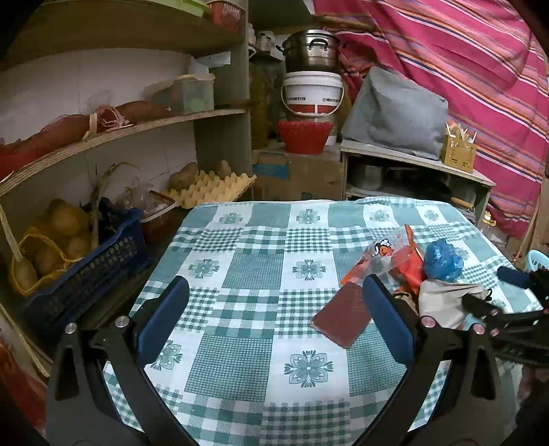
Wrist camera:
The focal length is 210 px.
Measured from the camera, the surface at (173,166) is 29.1in away.
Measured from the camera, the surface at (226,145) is 31.0in away.
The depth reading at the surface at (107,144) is 17.6in.
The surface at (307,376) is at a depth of 6.4in.
